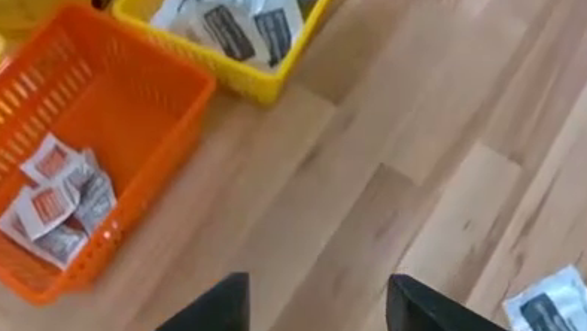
The small silvery-white sachet near (556, 312) would end up on which side, left or right, if the picture were turned through 180°?
Options: right | left
=> left
Between the orange basket near (88, 87) and the image centre, which has the smaller pixel x-coordinate, the centre or the object?
Options: the centre | the object
=> the object
Would turning the camera right reduce the error in centring the orange basket near (88, 87)?
Options: yes | no
=> no
